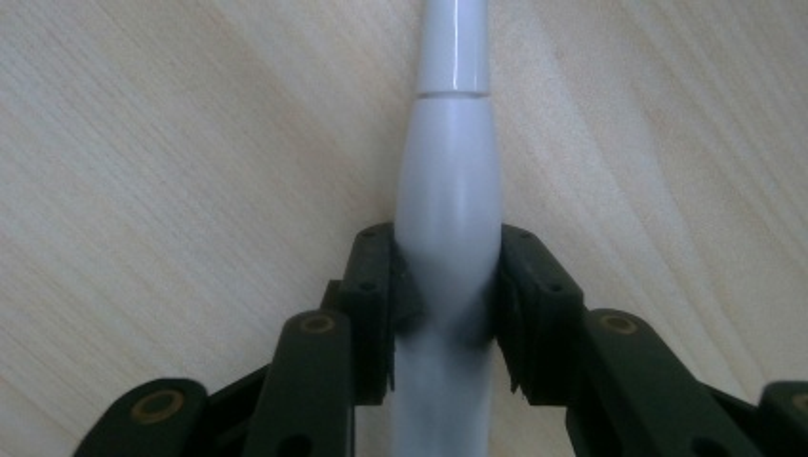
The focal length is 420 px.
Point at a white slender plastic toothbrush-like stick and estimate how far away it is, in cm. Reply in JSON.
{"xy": [450, 198], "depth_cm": 7.9}
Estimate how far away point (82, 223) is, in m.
0.112
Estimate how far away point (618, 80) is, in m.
0.105
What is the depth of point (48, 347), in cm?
12.1
